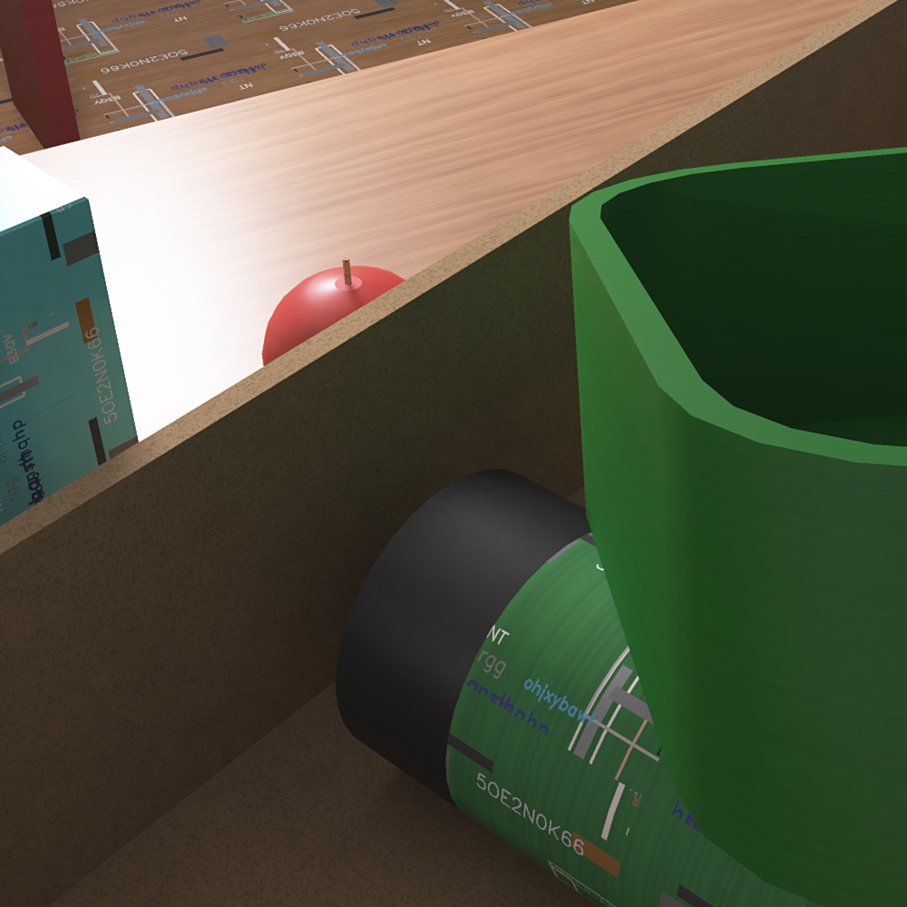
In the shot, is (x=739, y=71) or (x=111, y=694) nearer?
(x=111, y=694)

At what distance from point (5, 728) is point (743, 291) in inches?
9.12

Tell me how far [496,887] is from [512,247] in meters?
0.184

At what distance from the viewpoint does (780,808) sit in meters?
0.265

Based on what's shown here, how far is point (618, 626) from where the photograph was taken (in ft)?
1.263

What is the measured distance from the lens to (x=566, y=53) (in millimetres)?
859

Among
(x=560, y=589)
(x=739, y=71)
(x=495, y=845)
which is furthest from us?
(x=739, y=71)

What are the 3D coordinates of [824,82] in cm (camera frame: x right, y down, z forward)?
(13.5, -13.5, 58.1)

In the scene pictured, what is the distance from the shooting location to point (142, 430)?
1.990ft

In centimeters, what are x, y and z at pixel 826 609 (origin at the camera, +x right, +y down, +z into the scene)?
(5.7, 2.4, 24.5)

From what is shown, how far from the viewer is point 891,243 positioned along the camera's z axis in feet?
1.478

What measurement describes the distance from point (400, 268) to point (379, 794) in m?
0.294

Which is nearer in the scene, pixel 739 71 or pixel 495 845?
pixel 495 845

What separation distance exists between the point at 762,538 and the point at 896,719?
0.034 meters

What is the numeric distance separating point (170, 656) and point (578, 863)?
124mm

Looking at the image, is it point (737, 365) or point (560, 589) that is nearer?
point (560, 589)

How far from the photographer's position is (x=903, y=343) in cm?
46.1

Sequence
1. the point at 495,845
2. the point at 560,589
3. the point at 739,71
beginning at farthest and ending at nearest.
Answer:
the point at 739,71 → the point at 495,845 → the point at 560,589

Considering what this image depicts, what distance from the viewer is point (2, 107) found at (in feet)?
9.576

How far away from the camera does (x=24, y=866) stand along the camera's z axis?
0.419 metres

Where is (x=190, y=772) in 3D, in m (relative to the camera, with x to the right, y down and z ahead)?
(-0.075, 0.091, 0.457)

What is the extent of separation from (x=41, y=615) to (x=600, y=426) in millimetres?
143

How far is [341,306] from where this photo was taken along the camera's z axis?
557mm
